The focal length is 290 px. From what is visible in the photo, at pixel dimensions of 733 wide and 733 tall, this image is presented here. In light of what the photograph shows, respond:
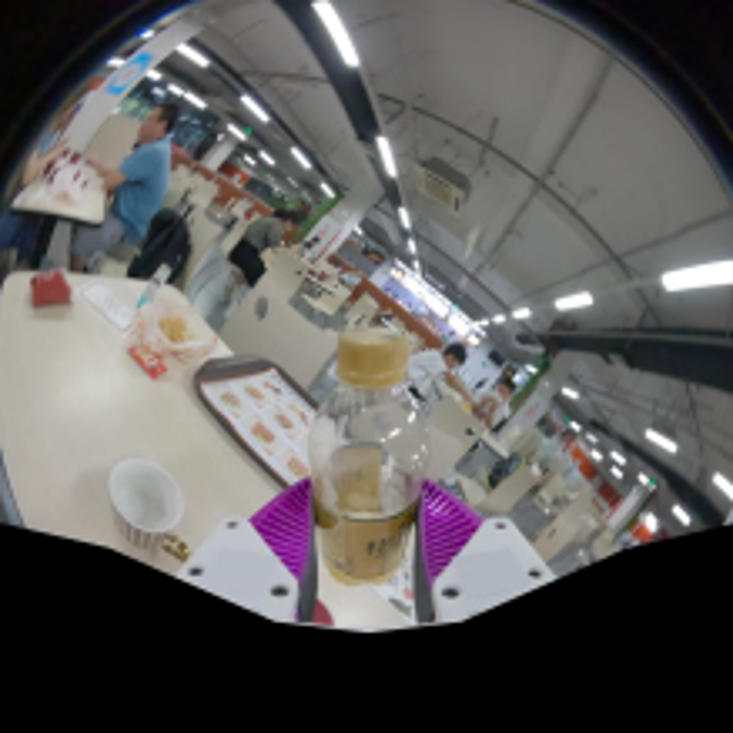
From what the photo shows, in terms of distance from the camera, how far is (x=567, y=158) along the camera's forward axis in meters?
1.805

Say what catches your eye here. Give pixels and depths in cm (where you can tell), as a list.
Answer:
- white cup (148, 497): 21.4 cm
- white table (78, 396)
- printed sheet (269, 420): 52.2 cm
- clear plastic bottle (369, 463)

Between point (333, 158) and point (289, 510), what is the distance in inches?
271.25

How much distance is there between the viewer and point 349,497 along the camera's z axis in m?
0.101

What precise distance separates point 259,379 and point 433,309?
7.244 meters

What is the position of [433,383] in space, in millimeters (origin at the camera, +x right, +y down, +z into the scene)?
(553, 138, 2379)

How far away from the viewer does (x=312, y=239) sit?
19.719 feet

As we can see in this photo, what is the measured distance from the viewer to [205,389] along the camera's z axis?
0.456 meters

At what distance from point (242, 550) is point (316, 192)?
7.787 meters

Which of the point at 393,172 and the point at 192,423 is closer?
the point at 192,423

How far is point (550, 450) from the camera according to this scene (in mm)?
5435

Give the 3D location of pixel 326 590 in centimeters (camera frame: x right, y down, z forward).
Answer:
(-5.3, 28.9, 29.0)

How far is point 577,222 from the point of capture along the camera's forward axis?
8.381 ft

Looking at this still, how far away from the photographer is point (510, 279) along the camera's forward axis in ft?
18.035

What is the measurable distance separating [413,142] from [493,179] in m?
1.402

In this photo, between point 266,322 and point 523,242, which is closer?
point 266,322

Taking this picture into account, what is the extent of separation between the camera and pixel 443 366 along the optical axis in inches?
93.38

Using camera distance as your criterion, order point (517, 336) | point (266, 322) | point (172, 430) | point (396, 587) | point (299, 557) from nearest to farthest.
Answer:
point (299, 557) < point (172, 430) < point (396, 587) < point (266, 322) < point (517, 336)
